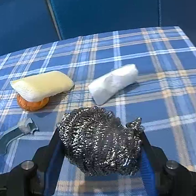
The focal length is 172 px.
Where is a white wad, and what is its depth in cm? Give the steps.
Position in the image: (113, 79)
Edge pixels: (91, 96), (137, 70)
Size in the image = √((137 - 91)² + (96 - 70)²) = 53 px
Physical size ≈ 7.2 cm
Distance from the camera = focal length · physical size / size in the image = 172 · 7.2 / 53 = 23.4 cm
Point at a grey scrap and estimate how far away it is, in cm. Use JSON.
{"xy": [15, 136], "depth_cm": 22.2}
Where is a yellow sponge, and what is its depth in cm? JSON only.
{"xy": [43, 83], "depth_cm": 23.4}
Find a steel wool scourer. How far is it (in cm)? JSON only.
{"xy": [100, 141], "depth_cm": 9.9}
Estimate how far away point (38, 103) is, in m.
0.242
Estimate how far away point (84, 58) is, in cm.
33.4
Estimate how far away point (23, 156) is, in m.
0.200
